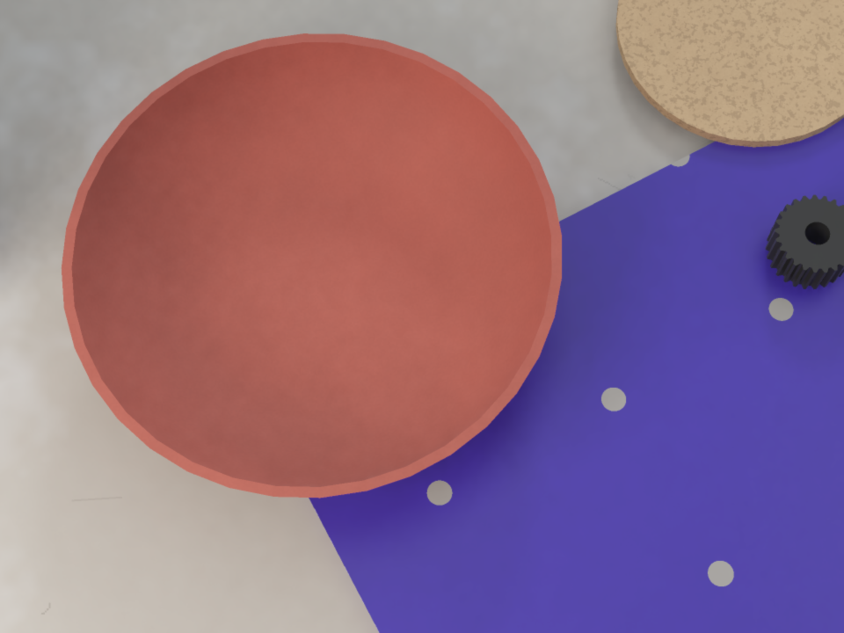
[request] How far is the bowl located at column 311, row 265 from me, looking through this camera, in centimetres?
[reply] Around 44.7 centimetres.
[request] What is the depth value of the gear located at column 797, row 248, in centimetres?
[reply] It's about 43.4 centimetres away.
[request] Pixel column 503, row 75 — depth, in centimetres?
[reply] 47.6 centimetres from the camera.
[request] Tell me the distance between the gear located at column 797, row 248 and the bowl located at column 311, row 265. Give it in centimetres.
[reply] Just about 14.8 centimetres.
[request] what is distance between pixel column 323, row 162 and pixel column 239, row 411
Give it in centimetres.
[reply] roughly 8.5 centimetres
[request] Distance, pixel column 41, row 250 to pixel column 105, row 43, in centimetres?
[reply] Around 7.6 centimetres.
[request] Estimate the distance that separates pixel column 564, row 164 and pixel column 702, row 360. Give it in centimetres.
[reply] It's about 7.8 centimetres.
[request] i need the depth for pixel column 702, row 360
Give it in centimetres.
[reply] 43.8 centimetres from the camera.
